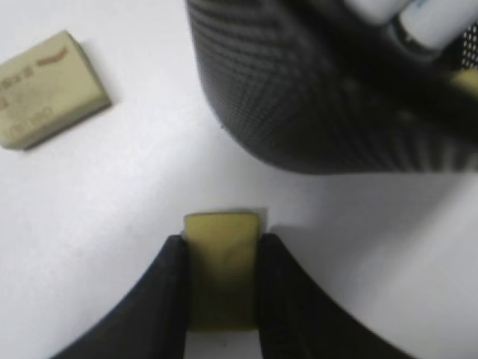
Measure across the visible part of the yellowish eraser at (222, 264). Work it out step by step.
Actual size ≈ 3.2 cm
Endpoints: (222, 214), (222, 330)
Apparent size = 330 − 214 = 116 px
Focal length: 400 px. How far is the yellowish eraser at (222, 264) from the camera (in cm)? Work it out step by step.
Distance = focal length × actual size ÷ apparent size = 400 × 3.2 ÷ 116 = 11.0 cm
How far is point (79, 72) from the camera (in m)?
0.109
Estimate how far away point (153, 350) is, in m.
0.067
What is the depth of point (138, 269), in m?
0.122
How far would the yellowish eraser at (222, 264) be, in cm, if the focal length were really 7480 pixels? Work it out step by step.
Distance = focal length × actual size ÷ apparent size = 7480 × 3.2 ÷ 116 = 206.3 cm
